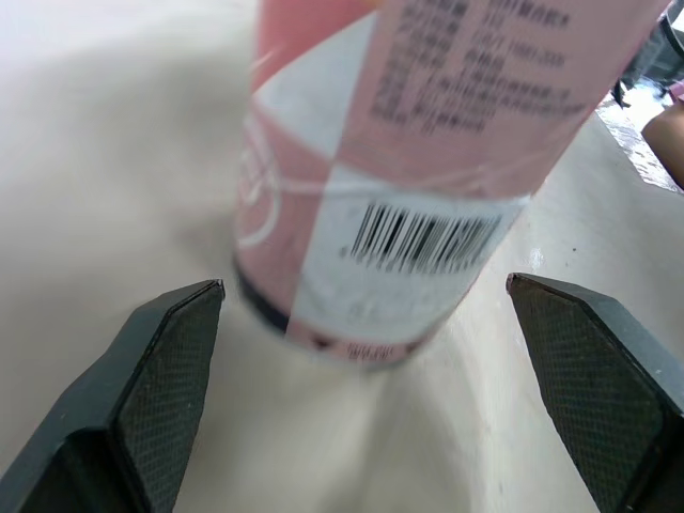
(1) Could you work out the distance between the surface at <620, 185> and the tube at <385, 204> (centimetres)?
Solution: 20.1
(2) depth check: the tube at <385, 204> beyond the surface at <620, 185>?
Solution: no
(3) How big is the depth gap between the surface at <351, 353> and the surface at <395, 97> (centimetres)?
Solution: 4.4
